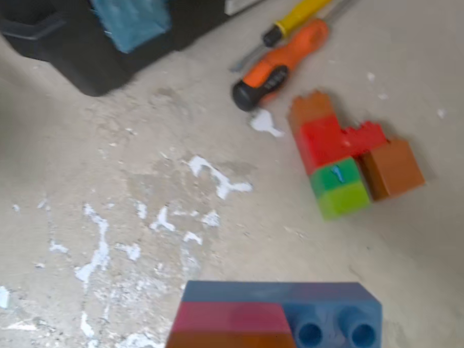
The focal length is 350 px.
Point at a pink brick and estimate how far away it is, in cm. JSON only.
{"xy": [201, 316], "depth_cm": 9.7}
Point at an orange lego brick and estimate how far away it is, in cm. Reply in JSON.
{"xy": [392, 172], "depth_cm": 28.0}
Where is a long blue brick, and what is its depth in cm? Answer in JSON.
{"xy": [334, 313], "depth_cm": 10.7}
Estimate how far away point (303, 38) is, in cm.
31.4
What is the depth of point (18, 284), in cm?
30.2
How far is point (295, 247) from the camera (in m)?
0.302
